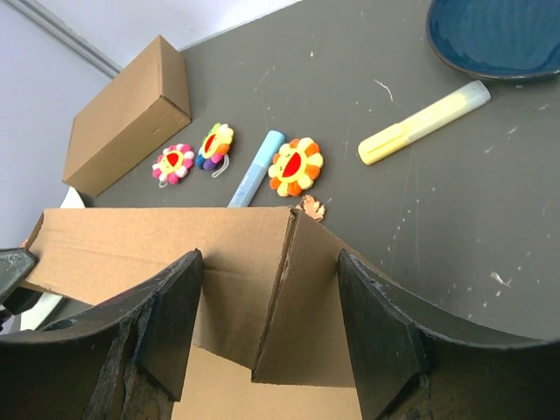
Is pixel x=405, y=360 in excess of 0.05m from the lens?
Yes

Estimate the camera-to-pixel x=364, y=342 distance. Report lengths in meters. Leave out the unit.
0.107

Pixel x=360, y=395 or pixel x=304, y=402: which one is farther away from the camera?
pixel x=304, y=402

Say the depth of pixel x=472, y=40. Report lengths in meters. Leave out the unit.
0.304

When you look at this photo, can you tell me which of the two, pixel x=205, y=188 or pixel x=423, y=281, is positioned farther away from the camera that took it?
pixel x=205, y=188

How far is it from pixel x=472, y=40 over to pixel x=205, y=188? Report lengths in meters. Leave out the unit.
0.341

